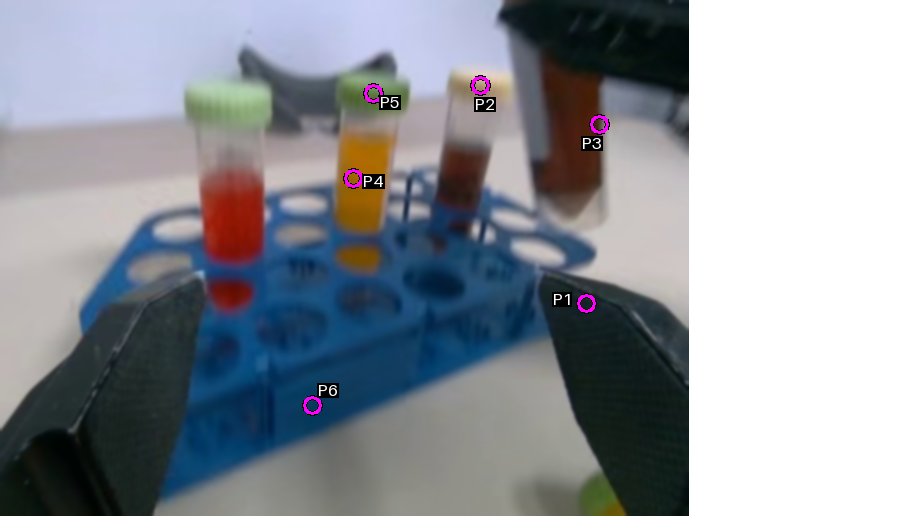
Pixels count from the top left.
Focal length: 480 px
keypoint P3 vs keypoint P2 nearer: keypoint P3
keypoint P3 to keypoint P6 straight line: 15 cm
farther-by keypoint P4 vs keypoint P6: 4 cm
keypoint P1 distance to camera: 8 cm
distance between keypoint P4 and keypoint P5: 4 cm
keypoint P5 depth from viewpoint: 20 cm
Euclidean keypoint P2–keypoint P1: 18 cm
